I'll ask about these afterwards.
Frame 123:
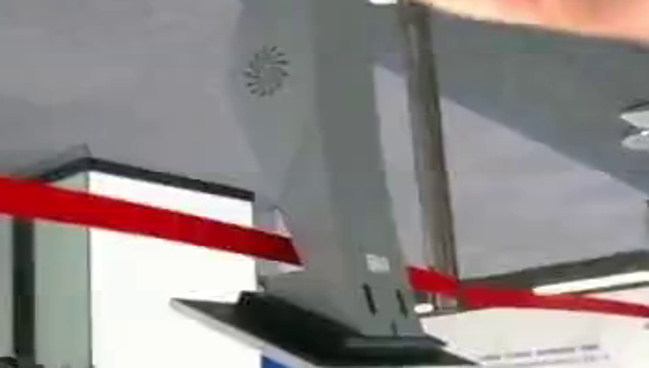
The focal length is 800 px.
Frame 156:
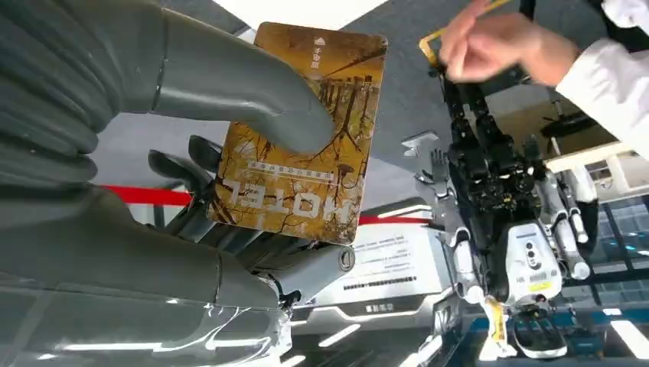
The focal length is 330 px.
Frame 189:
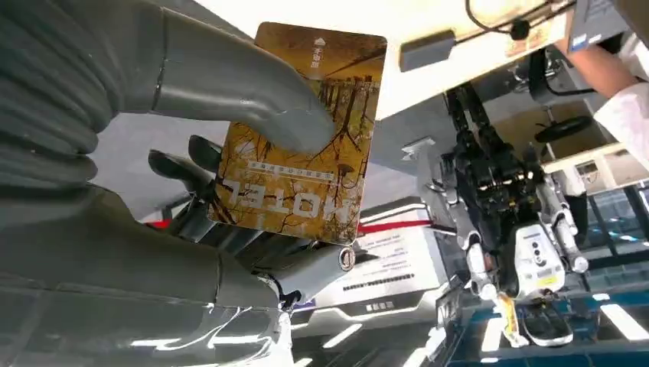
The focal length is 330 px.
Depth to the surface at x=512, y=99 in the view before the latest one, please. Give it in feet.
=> 8.6
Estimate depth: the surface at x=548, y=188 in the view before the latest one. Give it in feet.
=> 6.1
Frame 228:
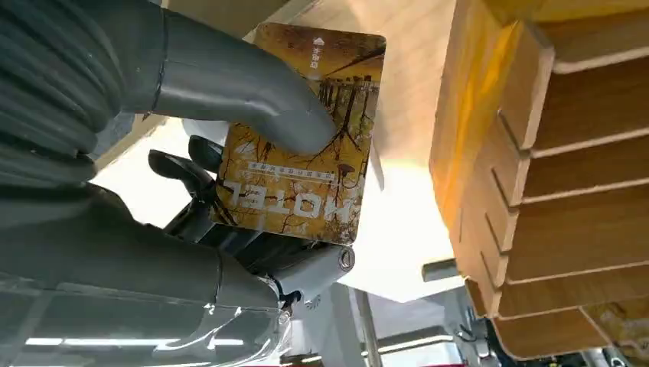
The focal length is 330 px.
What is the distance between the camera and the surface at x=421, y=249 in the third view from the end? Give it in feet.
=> 24.5
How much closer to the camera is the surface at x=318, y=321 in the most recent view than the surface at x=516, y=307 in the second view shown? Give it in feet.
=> 0.8
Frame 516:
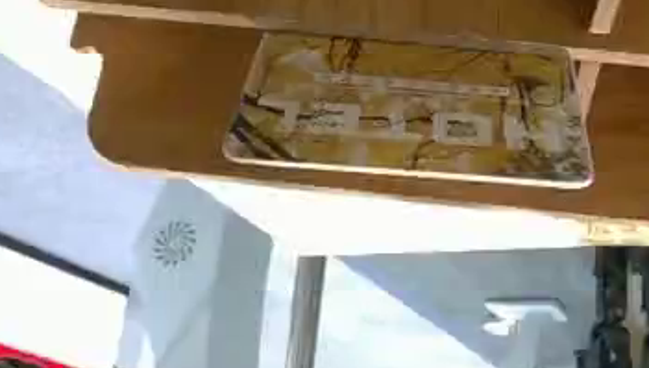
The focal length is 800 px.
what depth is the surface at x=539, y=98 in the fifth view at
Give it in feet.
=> 0.4
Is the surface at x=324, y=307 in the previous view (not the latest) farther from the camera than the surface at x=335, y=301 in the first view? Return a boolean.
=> True
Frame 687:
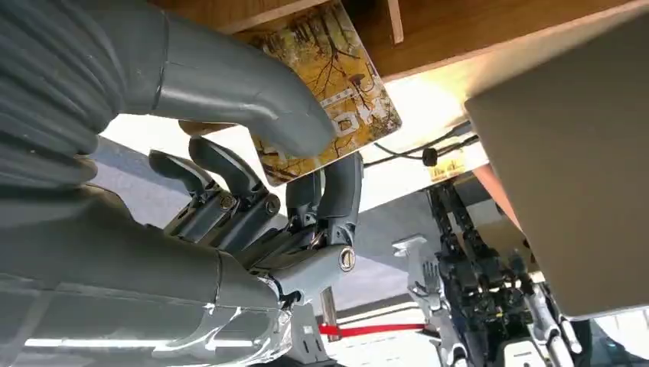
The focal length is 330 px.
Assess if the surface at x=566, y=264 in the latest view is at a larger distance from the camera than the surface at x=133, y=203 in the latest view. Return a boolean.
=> False
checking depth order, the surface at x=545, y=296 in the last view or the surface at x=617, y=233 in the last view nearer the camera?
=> surface at x=617, y=233 in the last view
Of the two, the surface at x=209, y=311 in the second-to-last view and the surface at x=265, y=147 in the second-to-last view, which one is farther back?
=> surface at x=209, y=311 in the second-to-last view
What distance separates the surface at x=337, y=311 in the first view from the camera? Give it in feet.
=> 4.0
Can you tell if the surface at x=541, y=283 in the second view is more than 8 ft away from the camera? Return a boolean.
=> False
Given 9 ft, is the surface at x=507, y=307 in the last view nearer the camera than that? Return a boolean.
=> True
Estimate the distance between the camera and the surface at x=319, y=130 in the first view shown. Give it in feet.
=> 4.3
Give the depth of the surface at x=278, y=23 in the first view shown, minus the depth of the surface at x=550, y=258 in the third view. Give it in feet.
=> -1.3
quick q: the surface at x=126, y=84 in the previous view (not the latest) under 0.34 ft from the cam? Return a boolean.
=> False
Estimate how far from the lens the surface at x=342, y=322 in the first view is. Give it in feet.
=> 4.0
